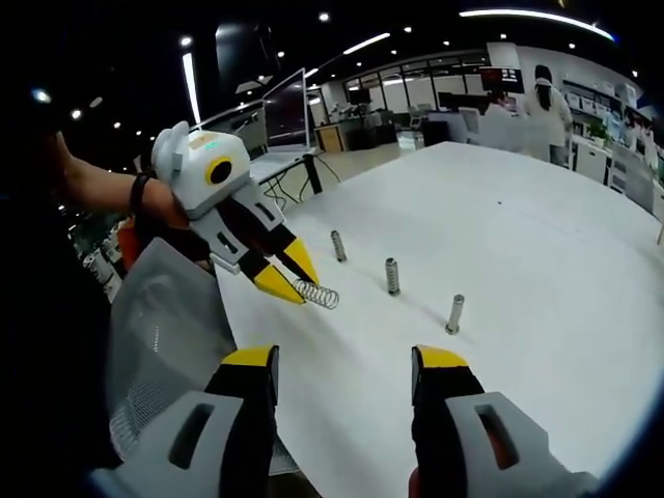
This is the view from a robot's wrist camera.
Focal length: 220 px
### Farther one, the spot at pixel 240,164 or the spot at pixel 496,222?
The spot at pixel 496,222 is more distant.

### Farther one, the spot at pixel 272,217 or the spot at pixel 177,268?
The spot at pixel 177,268 is more distant.

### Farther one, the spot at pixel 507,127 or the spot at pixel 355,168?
The spot at pixel 355,168 is more distant.

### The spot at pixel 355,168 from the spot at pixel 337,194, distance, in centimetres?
Somewhere around 304.7 centimetres.

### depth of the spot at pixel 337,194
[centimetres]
Its depth is about 64.2 centimetres.

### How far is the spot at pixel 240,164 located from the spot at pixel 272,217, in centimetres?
Around 6.1 centimetres, point to point.

